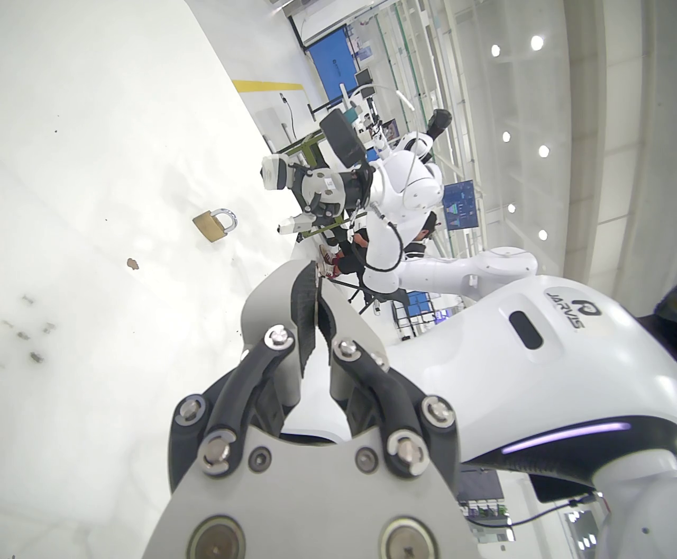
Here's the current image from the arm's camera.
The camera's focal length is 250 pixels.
depth check: pixel (264, 357) beyond pixel (528, 471)?
1) Yes
2) No
Answer:
2)
Camera-to-pixel (466, 225) range?
1) 11627 mm
2) 5316 mm
3) 2431 mm
4) 1111 mm
Answer:
2)
I'd like the distance from the camera to pixel (128, 436).
1) 220 mm
2) 157 mm
3) 433 mm
4) 309 mm
Answer:
1)
How far apart, point to point, are pixel (391, 426) and pixel (357, 444), in mm?
Answer:
10 mm
So how far away from us is pixel (357, 444) in this picture?
1) 132 mm
2) 278 mm
3) 62 mm
4) 29 mm
Answer:
3)
